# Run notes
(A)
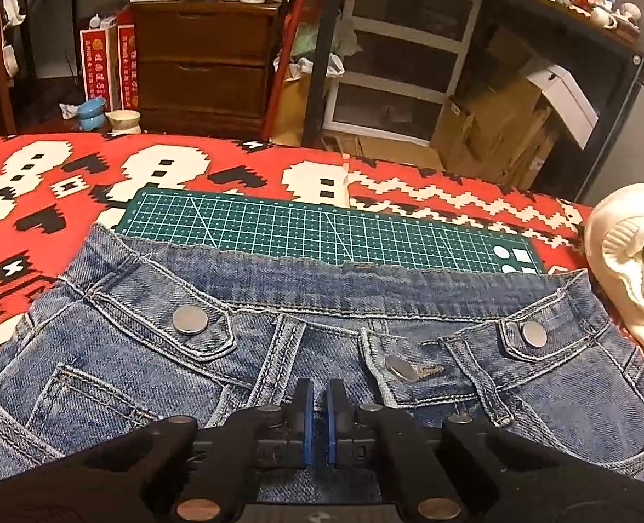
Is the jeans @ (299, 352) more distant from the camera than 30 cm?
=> no
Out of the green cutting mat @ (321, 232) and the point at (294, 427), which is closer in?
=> the point at (294, 427)
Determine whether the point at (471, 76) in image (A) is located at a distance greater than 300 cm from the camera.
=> no
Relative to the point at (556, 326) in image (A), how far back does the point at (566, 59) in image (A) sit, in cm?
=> 84.4 cm
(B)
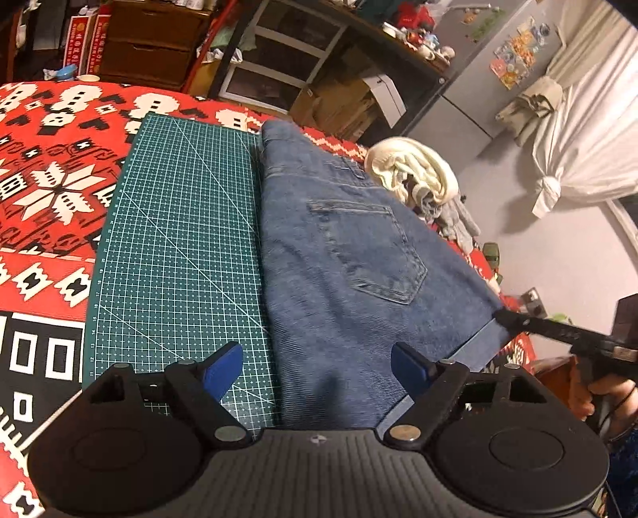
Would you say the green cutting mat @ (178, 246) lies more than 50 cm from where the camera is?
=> no
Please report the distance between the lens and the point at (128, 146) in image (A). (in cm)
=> 31.8 cm
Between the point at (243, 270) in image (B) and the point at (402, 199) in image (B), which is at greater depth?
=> the point at (402, 199) in image (B)
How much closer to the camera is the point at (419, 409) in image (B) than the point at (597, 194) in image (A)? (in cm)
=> 110.9 cm
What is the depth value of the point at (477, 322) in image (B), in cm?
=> 27.1 cm
